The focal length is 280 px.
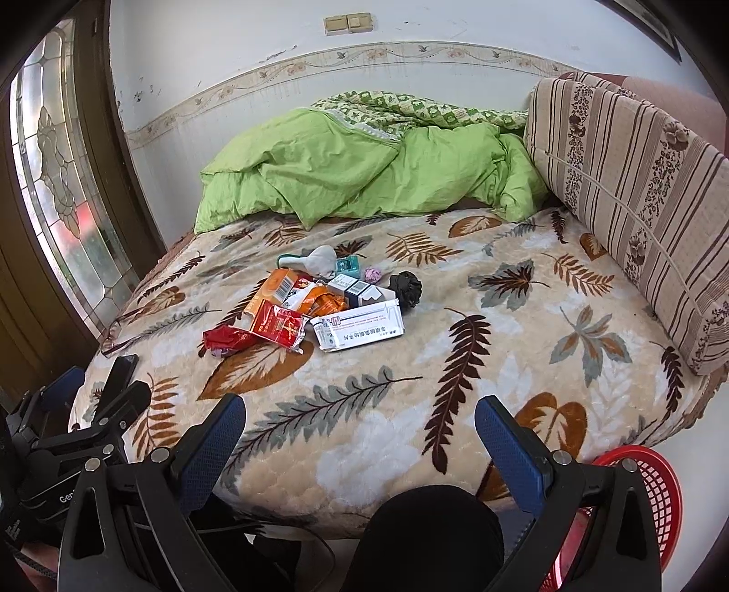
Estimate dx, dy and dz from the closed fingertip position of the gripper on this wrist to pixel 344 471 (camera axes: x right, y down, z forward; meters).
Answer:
(-0.017, 0.126, 0.128)

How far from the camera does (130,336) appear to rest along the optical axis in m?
0.467

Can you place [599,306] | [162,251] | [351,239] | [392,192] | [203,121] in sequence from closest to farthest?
[599,306] < [351,239] < [392,192] < [203,121] < [162,251]

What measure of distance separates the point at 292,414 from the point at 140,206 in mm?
1239

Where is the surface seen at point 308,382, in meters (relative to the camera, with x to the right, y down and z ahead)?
(-0.064, 0.086, 0.340)

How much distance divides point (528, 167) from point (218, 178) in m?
0.948

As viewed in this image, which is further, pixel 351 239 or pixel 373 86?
pixel 373 86

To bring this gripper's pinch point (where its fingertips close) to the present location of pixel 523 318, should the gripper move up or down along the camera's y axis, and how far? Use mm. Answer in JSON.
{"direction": "up", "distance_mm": 30}

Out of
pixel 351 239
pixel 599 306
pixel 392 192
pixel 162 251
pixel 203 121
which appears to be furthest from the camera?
pixel 162 251

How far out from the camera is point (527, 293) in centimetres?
40.9

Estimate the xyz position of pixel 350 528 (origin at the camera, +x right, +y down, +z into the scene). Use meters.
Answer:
(-0.010, 0.242, 0.248)

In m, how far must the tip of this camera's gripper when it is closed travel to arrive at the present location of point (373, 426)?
0.179

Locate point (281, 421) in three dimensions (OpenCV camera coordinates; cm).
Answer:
(-9.1, 12.5, 29.9)

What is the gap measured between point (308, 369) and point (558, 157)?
0.750m

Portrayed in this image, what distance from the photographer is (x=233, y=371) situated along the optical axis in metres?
0.363

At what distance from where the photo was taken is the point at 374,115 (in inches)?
26.76

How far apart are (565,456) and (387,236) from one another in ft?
1.987

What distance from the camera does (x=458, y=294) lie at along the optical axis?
1.430 feet

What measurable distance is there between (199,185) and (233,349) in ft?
3.373

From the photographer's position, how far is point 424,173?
0.678m

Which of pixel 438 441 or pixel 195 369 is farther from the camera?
pixel 195 369

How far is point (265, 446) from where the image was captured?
0.917ft

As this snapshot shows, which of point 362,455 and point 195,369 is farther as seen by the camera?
point 195,369

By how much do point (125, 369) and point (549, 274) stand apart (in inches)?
32.34

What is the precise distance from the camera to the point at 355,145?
0.674 meters

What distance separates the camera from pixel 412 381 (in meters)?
0.321

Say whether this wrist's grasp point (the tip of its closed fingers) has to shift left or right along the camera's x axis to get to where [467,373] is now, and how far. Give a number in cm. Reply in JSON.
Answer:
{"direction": "right", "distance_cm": 12.9}
